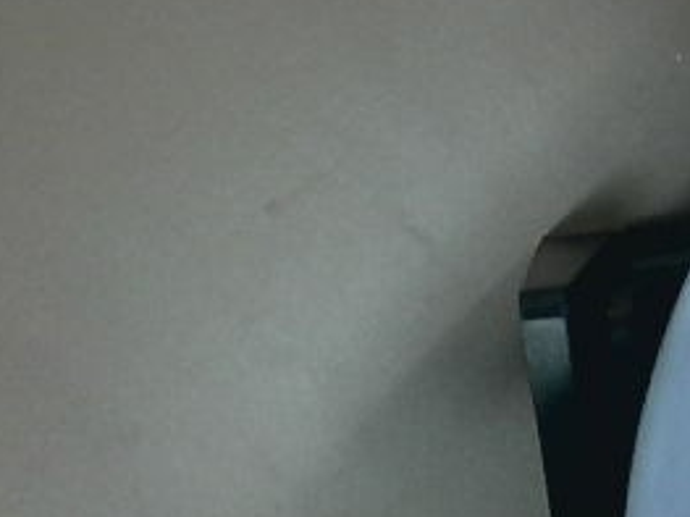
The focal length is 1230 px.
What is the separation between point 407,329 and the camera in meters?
0.27

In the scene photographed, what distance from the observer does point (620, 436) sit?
188 millimetres

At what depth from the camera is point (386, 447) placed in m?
0.27

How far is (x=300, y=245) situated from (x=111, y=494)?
7.3 cm

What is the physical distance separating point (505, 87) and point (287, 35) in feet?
0.15

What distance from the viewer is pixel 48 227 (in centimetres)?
28.0

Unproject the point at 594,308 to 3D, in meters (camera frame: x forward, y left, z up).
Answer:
(0.187, -0.038, -0.008)

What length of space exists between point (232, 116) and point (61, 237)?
0.05 metres

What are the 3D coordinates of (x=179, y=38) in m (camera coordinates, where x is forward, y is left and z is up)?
(0.267, 0.035, 0.047)

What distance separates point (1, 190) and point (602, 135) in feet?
0.43

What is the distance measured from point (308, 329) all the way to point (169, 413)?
38 mm

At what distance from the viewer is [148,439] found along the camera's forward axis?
285mm

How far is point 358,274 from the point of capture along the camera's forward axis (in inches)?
10.52

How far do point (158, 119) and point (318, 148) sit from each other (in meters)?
0.04

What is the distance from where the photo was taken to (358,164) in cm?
26.3

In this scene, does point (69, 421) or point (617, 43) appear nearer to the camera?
point (617, 43)

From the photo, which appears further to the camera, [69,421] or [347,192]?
[69,421]

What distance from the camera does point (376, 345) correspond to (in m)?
0.27

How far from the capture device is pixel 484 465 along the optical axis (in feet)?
0.88

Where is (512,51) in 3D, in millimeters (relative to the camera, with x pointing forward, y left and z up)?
(252, -35, 43)
